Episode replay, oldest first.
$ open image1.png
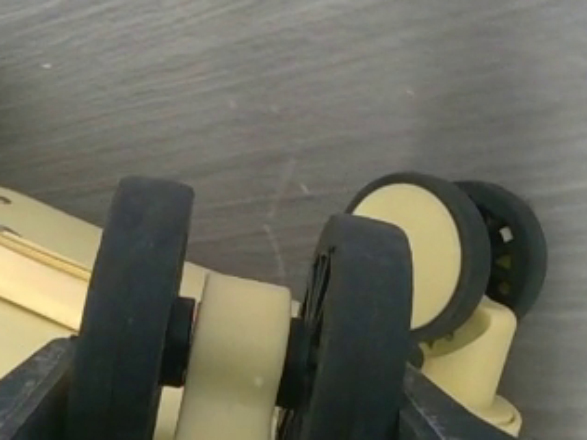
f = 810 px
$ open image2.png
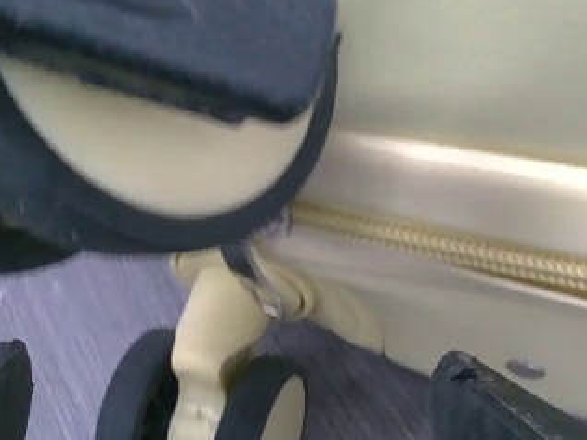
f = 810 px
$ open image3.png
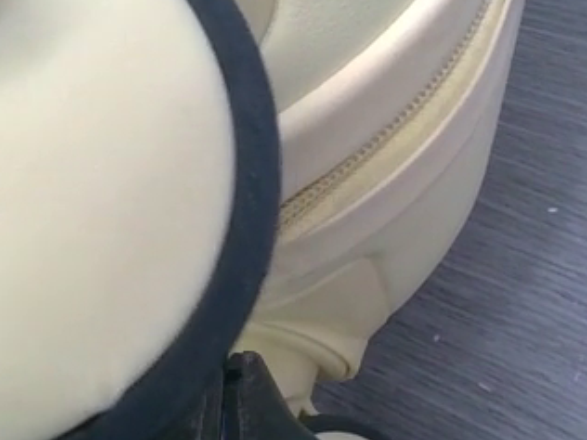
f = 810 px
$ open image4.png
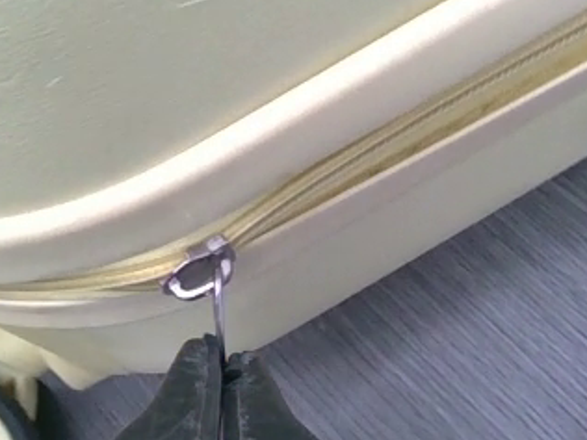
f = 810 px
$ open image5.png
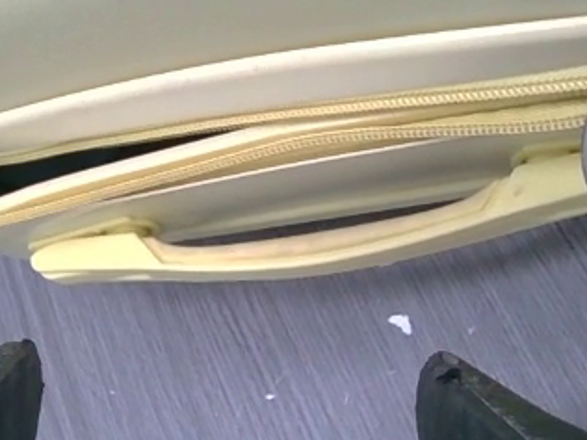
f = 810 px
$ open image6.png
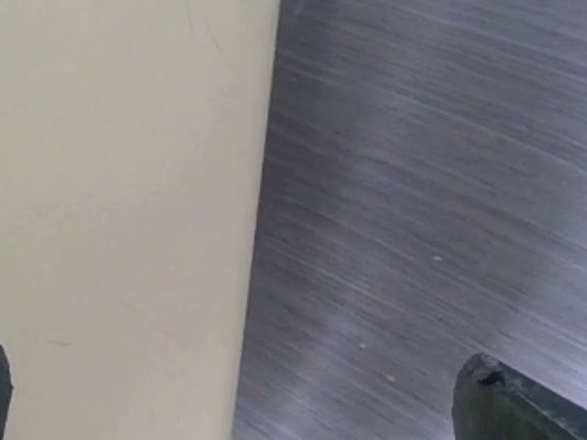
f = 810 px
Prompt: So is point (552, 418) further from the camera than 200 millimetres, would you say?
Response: no

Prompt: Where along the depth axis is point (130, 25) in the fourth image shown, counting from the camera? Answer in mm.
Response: 116 millimetres

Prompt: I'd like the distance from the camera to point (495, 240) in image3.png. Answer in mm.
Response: 270 millimetres

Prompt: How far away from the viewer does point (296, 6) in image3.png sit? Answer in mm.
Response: 117 millimetres

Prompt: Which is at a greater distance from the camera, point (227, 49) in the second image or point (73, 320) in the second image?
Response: point (73, 320) in the second image

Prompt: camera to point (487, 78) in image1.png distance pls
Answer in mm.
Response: 290 millimetres

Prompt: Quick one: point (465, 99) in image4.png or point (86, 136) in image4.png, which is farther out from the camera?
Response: point (465, 99) in image4.png

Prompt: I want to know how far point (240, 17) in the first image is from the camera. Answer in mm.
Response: 337 millimetres

